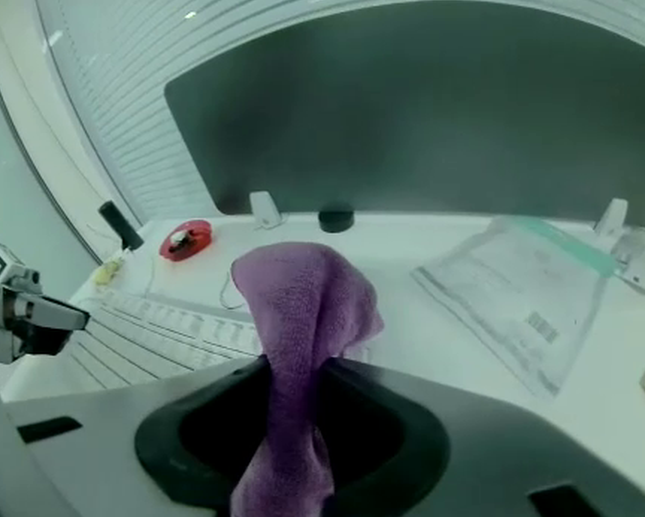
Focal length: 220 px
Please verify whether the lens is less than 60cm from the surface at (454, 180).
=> yes
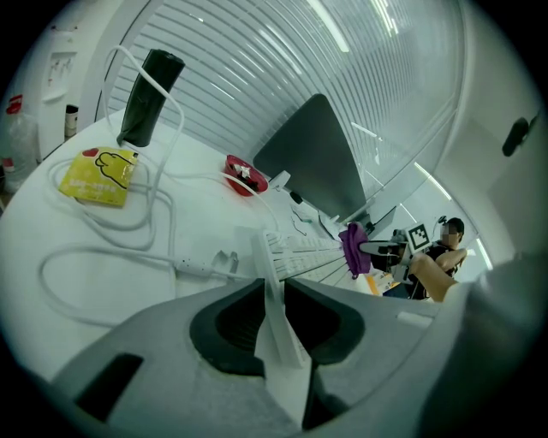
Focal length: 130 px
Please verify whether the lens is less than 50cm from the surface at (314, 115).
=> yes
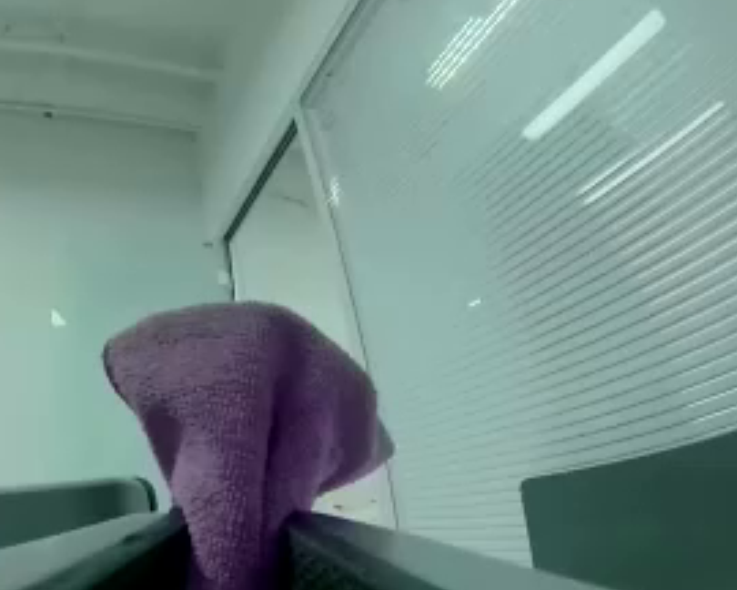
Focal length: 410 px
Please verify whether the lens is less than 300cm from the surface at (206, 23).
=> yes
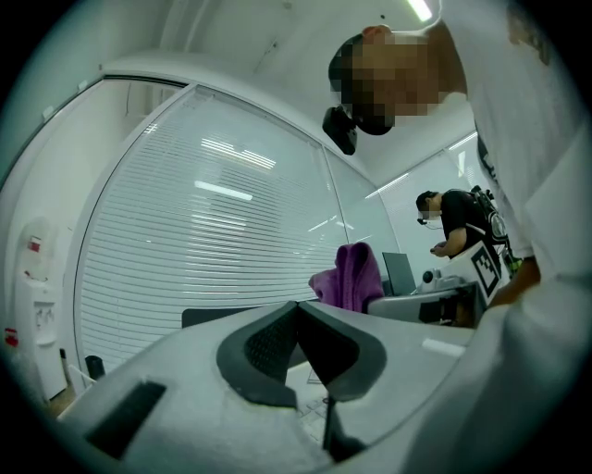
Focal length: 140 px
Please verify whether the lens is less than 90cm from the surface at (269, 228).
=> yes
